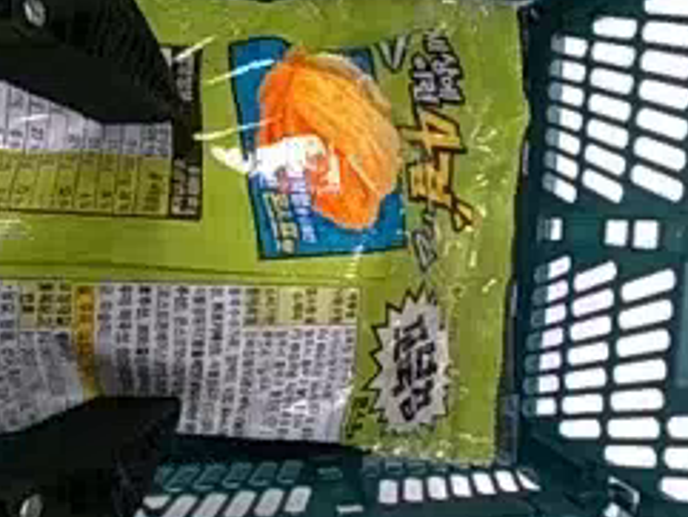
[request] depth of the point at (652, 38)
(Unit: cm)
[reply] approximately 18.9 centimetres
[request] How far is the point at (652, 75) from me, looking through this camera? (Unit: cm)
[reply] approximately 18.9 centimetres
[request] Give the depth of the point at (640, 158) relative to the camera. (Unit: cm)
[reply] approximately 19.3 centimetres
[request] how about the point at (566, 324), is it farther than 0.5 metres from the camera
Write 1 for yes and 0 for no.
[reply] 0
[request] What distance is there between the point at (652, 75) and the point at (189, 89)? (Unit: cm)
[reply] approximately 14.8 centimetres
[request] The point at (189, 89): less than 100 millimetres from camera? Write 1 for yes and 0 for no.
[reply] 0
